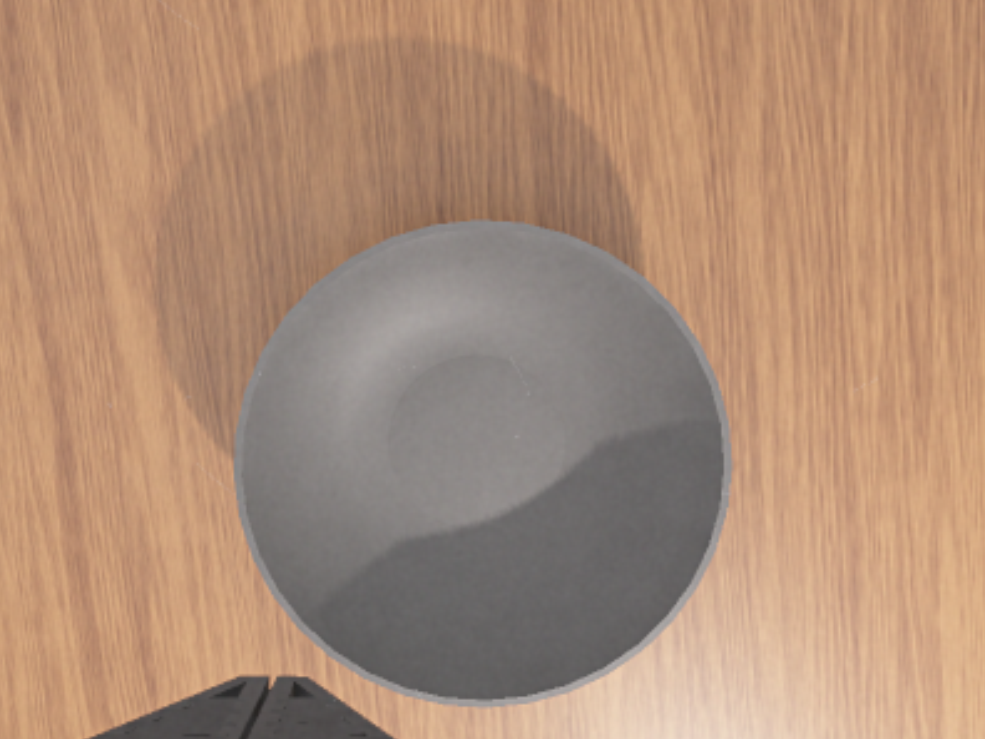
From the wrist camera view, how far is the bowl at 483,464 from the fingertips?
247 mm
What's the spacing between the jaw tips and the spot at pixel 113,638?
293 mm
what sideways move puts the gripper in line with the spot at pixel 6,615?
Left: 162 mm
To get my fingers lined up with the spot at pixel 849,598, which way and how far do I move sideways?
Right: 204 mm
gripper pushed 400 mm where it points... still short of the spot at pixel 849,598? Write 1 for yes and 0 for no.
0
